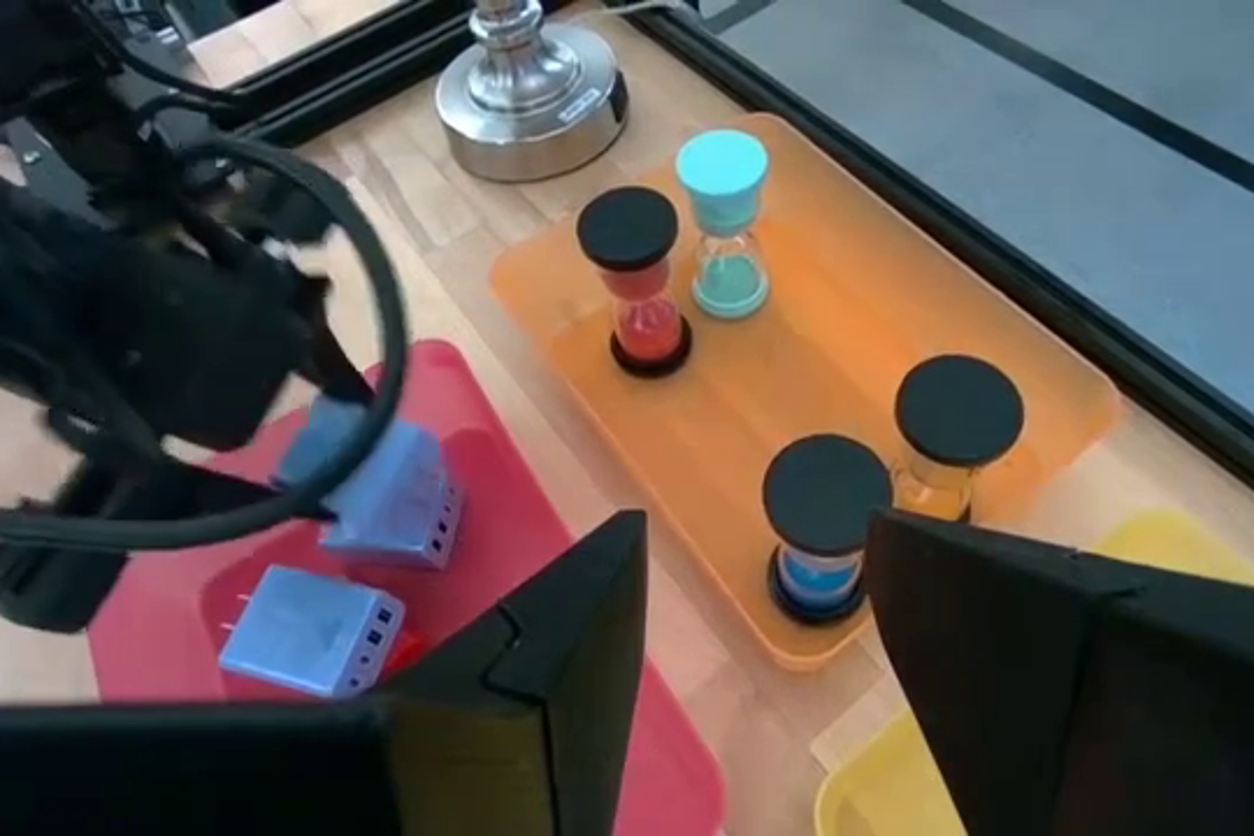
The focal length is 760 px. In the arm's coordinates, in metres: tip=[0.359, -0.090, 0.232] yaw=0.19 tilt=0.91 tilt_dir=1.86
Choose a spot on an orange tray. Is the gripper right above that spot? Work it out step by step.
Orange tray: at (1048, 375)
Going straight down, the gripper lands at: (790, 762)
Error right in the image ~ 0.146 m
Error up in the image ~ 0.187 m
Image right, in the arm's axes = (cos(yaw), sin(yaw)) = (cos(0.19), sin(0.19)) = (0.982, 0.189)
Image up, in the arm's axes = (-sin(yaw), cos(yaw)) = (-0.189, 0.982)
Move = error right * image right + error up * image up = 0.146 * (0.982, 0.189) + 0.187 * (-0.189, 0.982) = (0.108, 0.211) m
Target = tip + move = (0.359, -0.090) + (0.108, 0.211) = (0.467, 0.121) m
Distance to move = sqrt(0.108**2 + 0.211**2) = 0.237 m
Lined up (within 0.02 m)? 0.237 >= 0.02, so no
